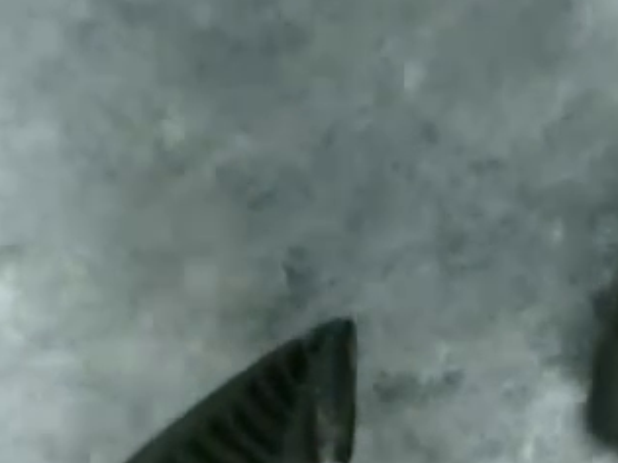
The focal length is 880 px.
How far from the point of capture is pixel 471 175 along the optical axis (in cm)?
11.4

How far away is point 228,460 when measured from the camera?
0.317ft

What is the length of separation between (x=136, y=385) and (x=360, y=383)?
3.1cm

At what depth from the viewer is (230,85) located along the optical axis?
0.386 ft

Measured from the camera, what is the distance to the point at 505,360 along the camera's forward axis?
11.8 cm

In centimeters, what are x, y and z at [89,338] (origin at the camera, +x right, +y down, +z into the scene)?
(-3.0, 1.5, 12.8)

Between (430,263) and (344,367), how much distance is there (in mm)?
18

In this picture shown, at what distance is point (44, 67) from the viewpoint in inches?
4.80

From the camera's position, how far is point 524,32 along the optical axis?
0.109 m

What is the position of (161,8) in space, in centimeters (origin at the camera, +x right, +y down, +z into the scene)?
(-1.9, -2.9, 11.7)

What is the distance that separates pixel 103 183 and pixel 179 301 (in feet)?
0.062

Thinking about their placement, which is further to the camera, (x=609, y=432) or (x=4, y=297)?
(x=4, y=297)

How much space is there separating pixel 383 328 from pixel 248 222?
2.3cm

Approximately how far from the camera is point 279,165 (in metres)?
0.118

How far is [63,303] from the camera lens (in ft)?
0.420

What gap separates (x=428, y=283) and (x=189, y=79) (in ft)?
0.136

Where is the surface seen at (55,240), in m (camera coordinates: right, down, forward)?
(-0.034, 0.001, 0.126)

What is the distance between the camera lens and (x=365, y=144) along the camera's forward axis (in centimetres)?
11.6
